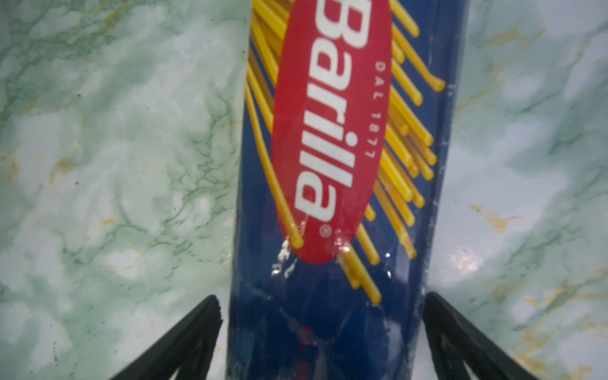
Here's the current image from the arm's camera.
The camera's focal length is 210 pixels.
**which is nearer, the surface at x=439, y=49 or the surface at x=542, y=164**
surface at x=439, y=49

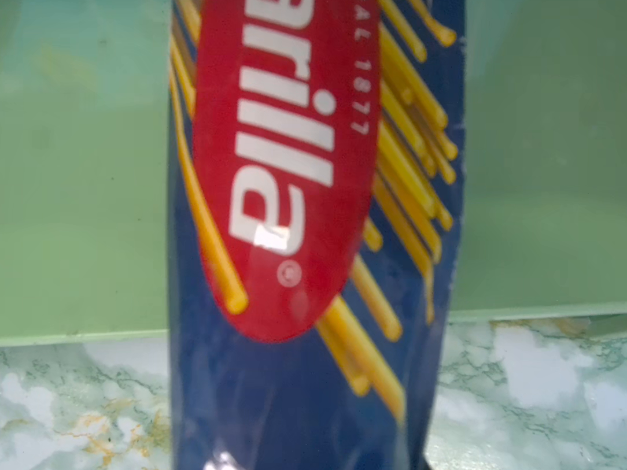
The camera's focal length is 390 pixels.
**which is nearer, the surface at x=538, y=409 or the surface at x=213, y=115**
surface at x=213, y=115

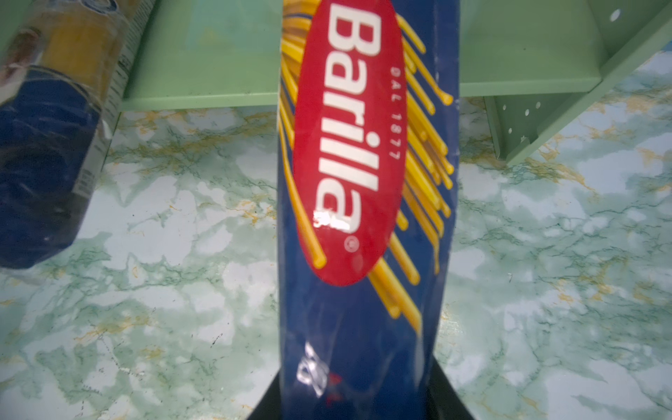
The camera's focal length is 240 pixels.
**which is nearer, the surface at x=617, y=152 or the surface at x=523, y=47**
surface at x=523, y=47

